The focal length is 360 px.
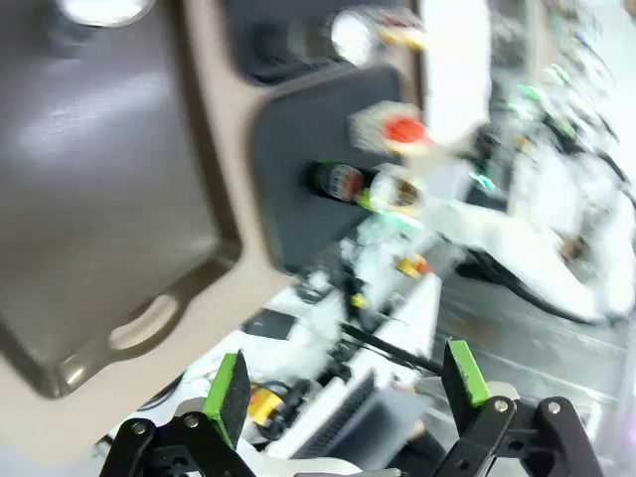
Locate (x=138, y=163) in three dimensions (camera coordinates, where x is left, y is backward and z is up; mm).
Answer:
(169, -304, 75)

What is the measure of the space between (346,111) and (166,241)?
0.316 meters

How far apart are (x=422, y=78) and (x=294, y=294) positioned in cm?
53.9

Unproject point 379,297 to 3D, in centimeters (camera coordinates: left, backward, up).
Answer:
(-20.0, -116.1, -17.7)

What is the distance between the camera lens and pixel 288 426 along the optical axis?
0.882 m

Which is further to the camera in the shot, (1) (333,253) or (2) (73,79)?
(1) (333,253)

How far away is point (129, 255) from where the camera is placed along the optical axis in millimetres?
326

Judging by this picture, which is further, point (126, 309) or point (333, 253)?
point (333, 253)

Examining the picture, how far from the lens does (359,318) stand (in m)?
1.049

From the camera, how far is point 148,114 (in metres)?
0.296

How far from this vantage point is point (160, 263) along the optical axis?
35.8cm

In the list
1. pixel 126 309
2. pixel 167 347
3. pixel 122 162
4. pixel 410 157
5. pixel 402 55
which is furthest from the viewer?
pixel 410 157

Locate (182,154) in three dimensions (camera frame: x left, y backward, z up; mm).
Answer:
(137, -338, 90)

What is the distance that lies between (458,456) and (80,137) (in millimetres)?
331

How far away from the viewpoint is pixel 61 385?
281 millimetres

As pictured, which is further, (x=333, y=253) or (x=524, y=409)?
(x=333, y=253)

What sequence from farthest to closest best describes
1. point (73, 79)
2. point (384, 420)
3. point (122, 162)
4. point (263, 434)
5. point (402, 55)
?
point (384, 420)
point (263, 434)
point (402, 55)
point (122, 162)
point (73, 79)

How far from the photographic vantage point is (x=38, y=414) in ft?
0.889

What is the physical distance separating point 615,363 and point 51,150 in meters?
4.857

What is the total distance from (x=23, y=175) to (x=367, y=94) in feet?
1.569

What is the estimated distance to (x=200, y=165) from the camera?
0.359 metres

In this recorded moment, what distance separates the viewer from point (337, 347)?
1048 mm

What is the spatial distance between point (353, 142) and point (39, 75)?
17.33 inches
